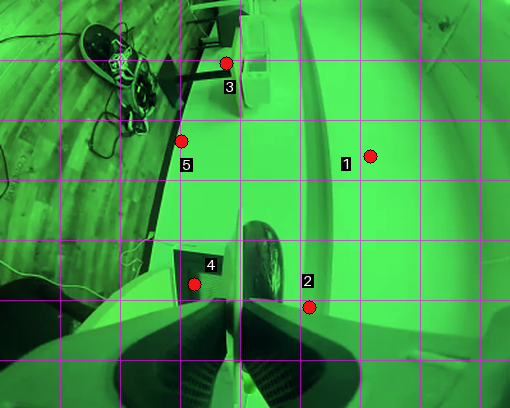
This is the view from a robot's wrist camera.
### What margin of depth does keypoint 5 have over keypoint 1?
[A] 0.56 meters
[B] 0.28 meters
B

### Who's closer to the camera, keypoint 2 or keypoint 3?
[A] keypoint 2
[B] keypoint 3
A

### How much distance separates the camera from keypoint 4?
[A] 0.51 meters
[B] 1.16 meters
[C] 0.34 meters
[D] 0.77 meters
A

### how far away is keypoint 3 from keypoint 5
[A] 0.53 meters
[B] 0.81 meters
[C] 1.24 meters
C

